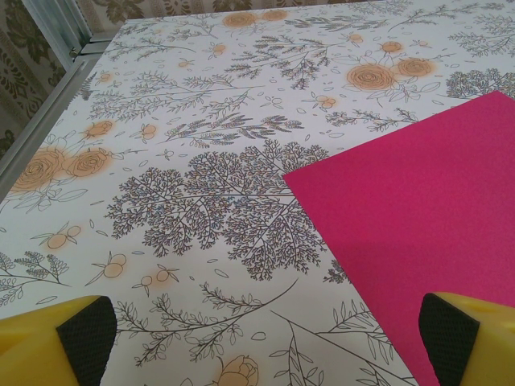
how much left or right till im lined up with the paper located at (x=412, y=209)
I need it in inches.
Approximately 3 in to the right.

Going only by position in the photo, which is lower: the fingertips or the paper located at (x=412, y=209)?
The fingertips are lower in the photo.

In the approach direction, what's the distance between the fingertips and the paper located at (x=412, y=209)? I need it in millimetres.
Close to 94 mm.

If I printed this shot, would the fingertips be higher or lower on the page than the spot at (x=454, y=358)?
In the shot, the fingertips appear higher than the spot at (x=454, y=358).

